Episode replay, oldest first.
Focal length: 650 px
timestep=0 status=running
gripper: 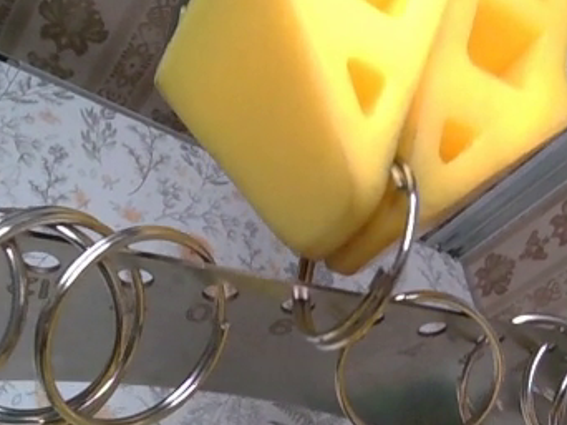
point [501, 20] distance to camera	0.080 m
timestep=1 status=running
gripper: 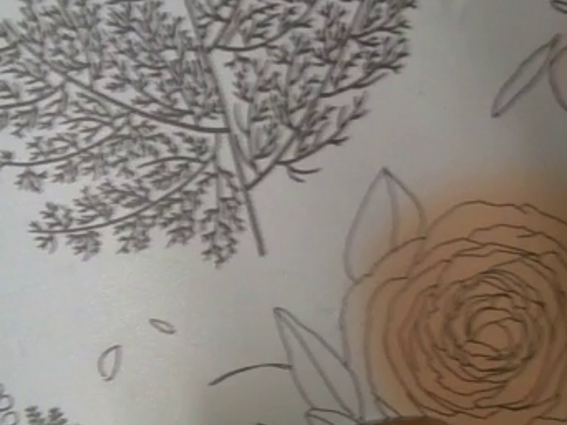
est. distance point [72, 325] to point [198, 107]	0.037 m
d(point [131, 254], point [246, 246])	0.017 m
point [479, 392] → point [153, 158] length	0.057 m
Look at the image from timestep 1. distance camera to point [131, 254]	0.094 m
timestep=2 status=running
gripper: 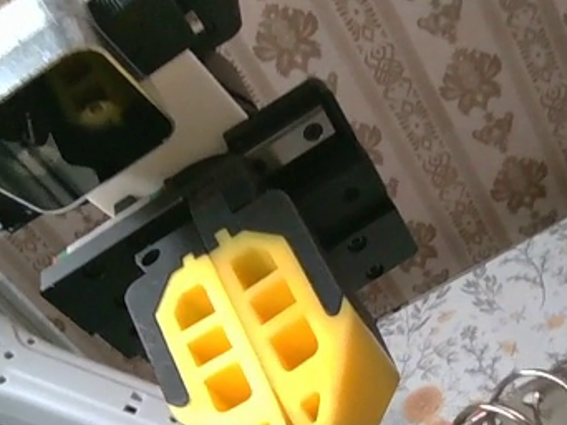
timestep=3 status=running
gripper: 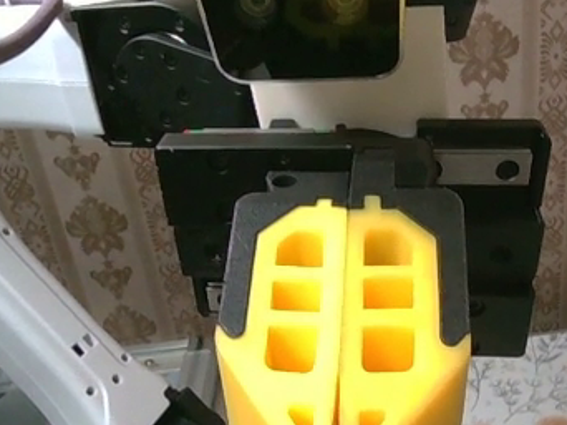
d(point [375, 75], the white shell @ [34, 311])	0.314 m
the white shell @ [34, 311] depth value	0.392 m
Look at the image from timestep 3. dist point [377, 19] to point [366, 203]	0.039 m
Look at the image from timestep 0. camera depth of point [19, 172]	0.543 m
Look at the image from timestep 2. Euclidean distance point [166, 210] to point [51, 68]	0.057 m
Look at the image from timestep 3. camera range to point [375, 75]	0.143 m
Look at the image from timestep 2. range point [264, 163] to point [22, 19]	0.077 m
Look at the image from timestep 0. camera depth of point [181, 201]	0.639 m
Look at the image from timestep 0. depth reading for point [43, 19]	0.664 m
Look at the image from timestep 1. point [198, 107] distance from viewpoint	0.092 m
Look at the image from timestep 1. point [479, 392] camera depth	0.090 m
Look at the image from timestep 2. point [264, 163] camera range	0.194 m
